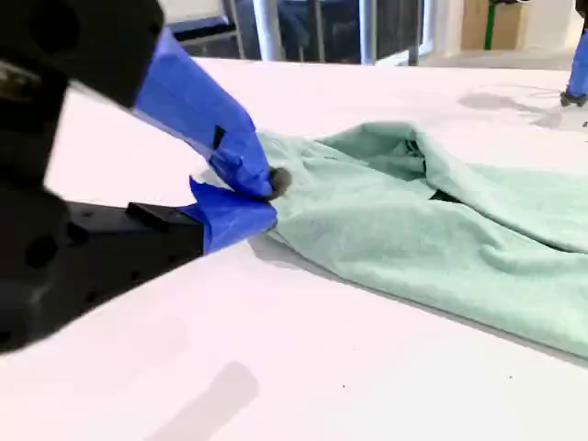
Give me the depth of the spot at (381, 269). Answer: 0.183 metres or so.
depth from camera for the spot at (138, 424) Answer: I'd say 0.131 metres.
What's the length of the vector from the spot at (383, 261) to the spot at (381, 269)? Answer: approx 0.005 metres
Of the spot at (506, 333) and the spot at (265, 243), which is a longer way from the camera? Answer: The farther one is the spot at (265, 243).
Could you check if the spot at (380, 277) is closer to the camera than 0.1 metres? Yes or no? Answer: no
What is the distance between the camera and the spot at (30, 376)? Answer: Depth: 0.151 metres.
